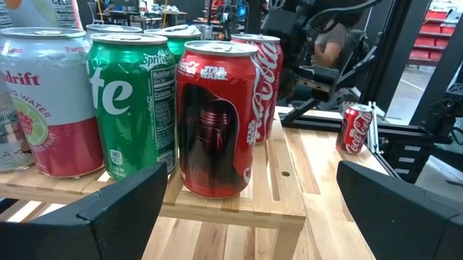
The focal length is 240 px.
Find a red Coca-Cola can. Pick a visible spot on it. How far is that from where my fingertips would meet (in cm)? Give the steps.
Where the fingertips would meet: at (254, 173), depth ≈ 11.0 cm
Red Coca-Cola can: at (357, 119), depth ≈ 57.7 cm
Forward = object depth − fingertip depth = 57.7 − 11.0 = 46.7 cm
Right of the fingertips ≈ 29.8 cm
Down from the fingertips ≈ -5.1 cm
Straight-line distance = √(forward² + right² + down²) = √(46.7² + 29.8² + (-5.1)²) = 55.6 cm
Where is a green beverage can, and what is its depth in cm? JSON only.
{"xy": [182, 33], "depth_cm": 21.4}
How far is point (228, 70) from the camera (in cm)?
14.7
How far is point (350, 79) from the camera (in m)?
0.67
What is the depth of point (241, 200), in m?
0.20
